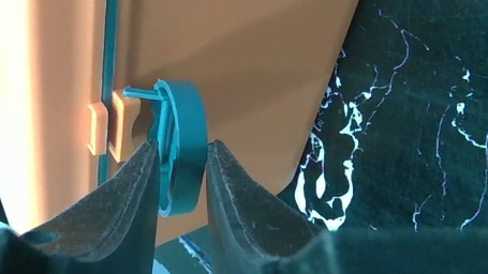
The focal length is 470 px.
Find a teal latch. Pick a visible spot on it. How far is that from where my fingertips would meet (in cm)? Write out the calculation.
Where the fingertips would meet: at (181, 148), depth ≈ 14.9 cm
Teal latch: at (178, 130), depth ≈ 13.6 cm
Ahead = object depth - fingertip depth = 13.6 - 14.9 = -1.3 cm
Right of the fingertips ≈ -0.1 cm
Down from the fingertips ≈ -0.7 cm
Total distance = sqrt(ahead^2 + right^2 + down^2) = sqrt((-1.3)^2 + (-0.1)^2 + (-0.7)^2) = 1.5 cm
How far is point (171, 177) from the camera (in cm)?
13.9
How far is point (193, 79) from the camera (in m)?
0.17
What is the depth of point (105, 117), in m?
0.15
